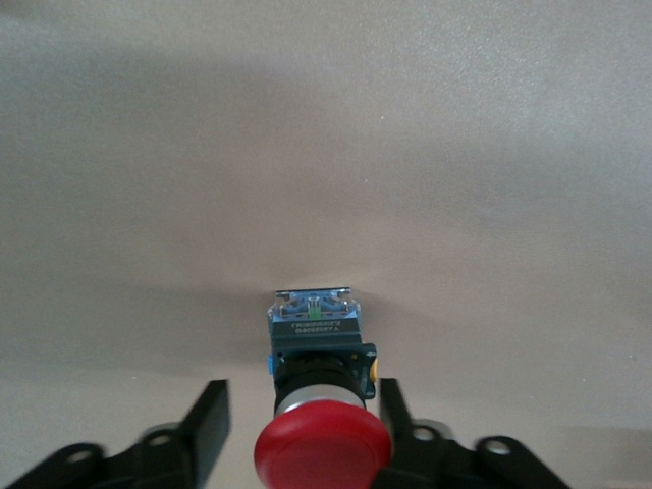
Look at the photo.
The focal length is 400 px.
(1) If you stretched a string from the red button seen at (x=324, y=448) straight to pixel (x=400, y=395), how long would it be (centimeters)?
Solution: Approximately 4.4 centimeters.
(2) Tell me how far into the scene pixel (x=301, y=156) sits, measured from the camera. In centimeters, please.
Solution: The depth is 14.8 centimeters.
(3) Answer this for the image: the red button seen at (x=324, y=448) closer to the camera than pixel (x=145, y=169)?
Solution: Yes
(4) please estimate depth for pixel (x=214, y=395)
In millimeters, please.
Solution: It's roughly 143 millimeters from the lens.
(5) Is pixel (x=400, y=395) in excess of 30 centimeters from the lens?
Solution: No
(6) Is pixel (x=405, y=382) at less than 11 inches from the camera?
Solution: Yes
